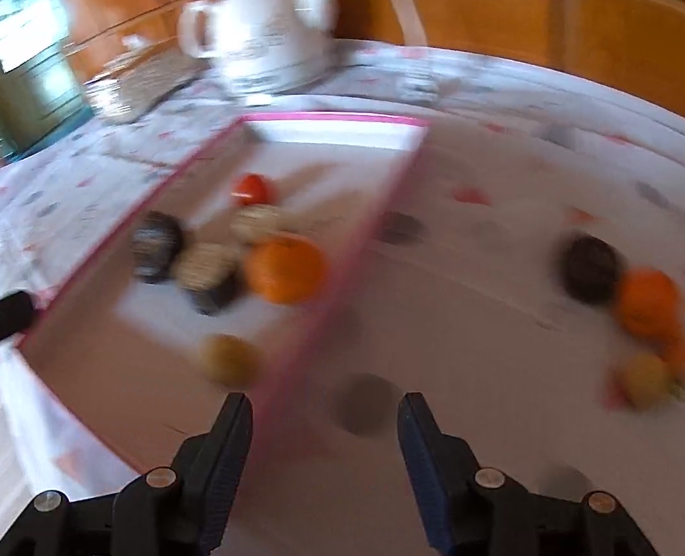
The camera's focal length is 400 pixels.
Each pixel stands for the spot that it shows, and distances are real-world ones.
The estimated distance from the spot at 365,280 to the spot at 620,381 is 6.0 inches.
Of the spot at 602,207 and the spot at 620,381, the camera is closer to the spot at 620,381.
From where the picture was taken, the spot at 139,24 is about 28.4 inches away.
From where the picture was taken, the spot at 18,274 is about 12.2 inches away.
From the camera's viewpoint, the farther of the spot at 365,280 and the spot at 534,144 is the spot at 534,144.
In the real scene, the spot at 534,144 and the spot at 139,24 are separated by 36.6 inches, point to point.
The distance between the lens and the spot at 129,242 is 10.8 inches.
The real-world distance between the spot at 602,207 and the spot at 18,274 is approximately 21.0 inches.
